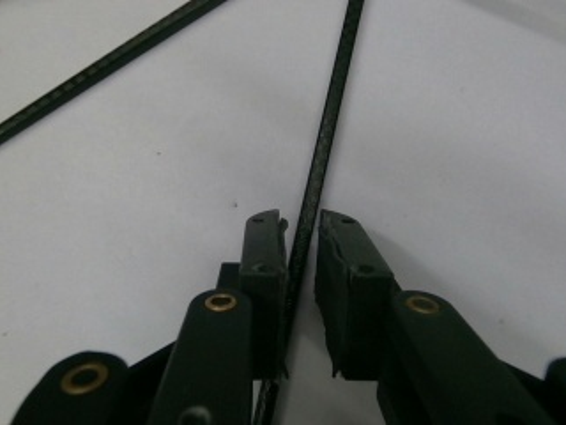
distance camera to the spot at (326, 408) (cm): 10.0
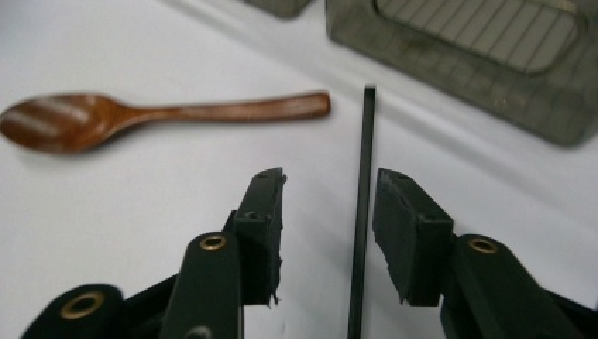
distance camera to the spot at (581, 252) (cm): 12.1
